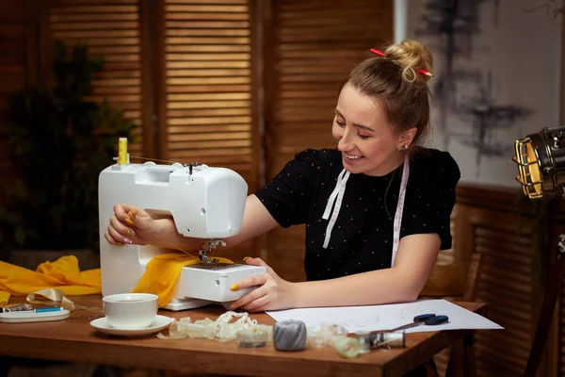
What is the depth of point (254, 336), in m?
2.446
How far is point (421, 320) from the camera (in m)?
2.612
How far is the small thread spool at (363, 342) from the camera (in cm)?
239.8
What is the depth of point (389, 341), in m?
2.433
